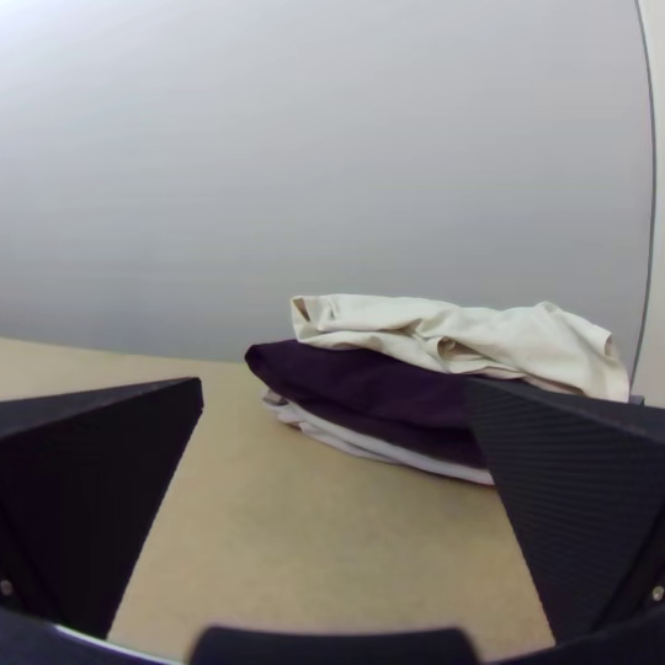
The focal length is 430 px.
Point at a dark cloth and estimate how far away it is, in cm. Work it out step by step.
Position in the image: (371, 393)
Opposite edges: (359, 433), (380, 353)
Size in the image = sqrt((380 - 359)^2 + (433 - 353)^2) = 83 px
Real size: about 7.1 cm
Distance = focal length * real size / size in the image = 430 * 7.1 / 83 = 36.8 cm
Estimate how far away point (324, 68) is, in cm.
62.2
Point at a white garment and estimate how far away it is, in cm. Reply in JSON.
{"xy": [540, 345], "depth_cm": 30.0}
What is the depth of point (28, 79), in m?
0.623
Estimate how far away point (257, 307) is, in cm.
69.0
